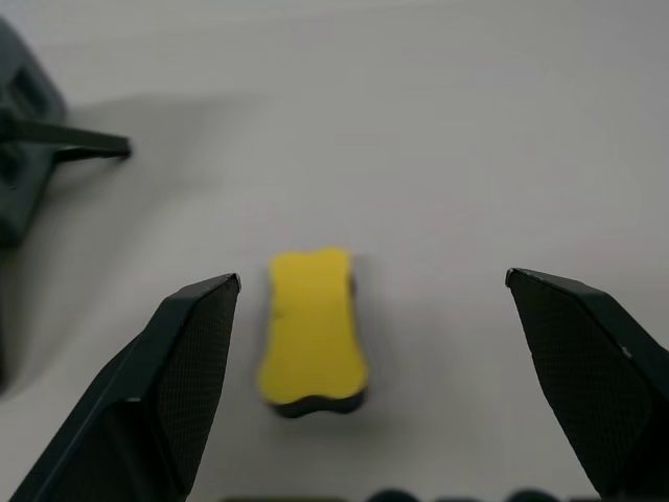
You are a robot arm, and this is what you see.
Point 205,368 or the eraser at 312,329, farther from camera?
the eraser at 312,329
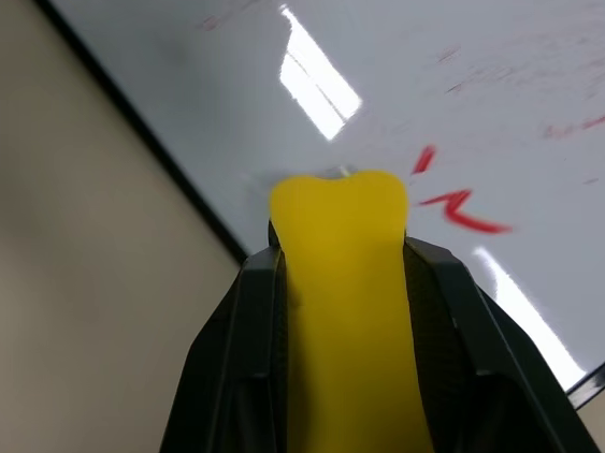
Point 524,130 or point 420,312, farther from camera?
point 524,130
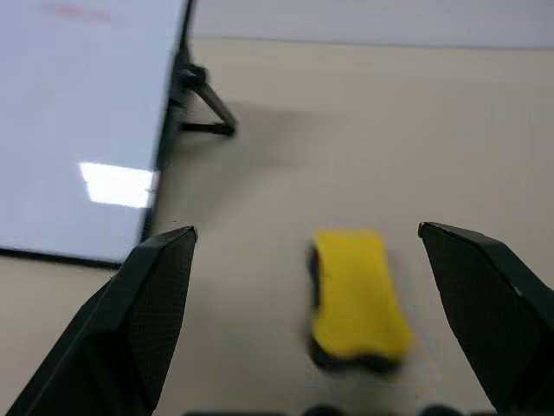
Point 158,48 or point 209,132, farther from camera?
point 209,132
